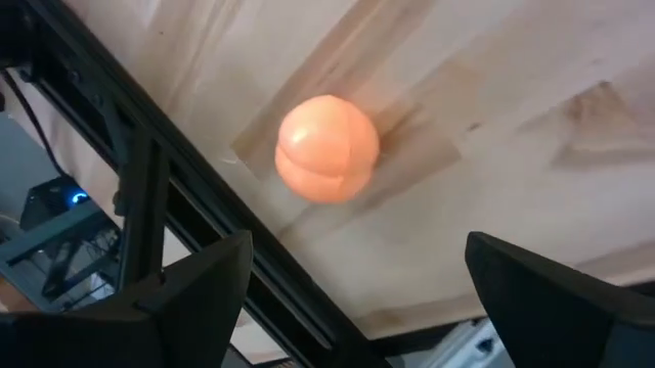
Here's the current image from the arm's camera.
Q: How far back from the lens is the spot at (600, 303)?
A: 61 mm
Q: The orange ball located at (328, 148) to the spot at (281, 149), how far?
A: 25 mm
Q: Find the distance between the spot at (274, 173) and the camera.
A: 238 mm
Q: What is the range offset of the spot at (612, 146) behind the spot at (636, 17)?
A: 24 mm
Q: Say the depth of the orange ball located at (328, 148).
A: 166 mm
